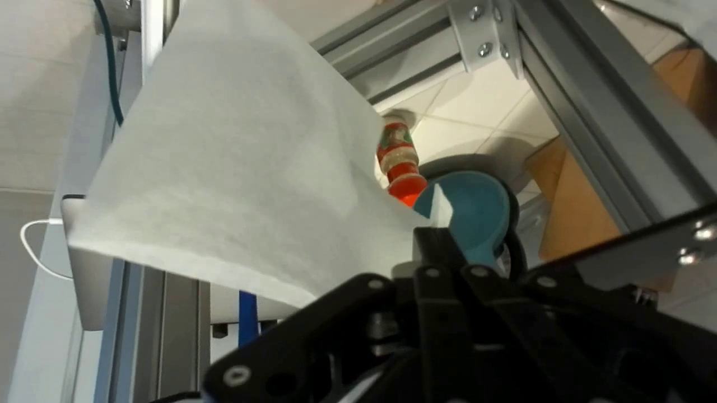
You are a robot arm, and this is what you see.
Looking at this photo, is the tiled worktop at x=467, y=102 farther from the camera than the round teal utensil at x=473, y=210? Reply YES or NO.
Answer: YES
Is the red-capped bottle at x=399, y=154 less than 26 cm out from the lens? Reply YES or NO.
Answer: NO
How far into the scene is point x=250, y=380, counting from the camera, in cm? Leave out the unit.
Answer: 8.4
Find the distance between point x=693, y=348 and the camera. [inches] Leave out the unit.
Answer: 3.7
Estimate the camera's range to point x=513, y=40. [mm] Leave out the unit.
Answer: 319
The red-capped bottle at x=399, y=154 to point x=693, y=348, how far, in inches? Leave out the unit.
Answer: 14.4
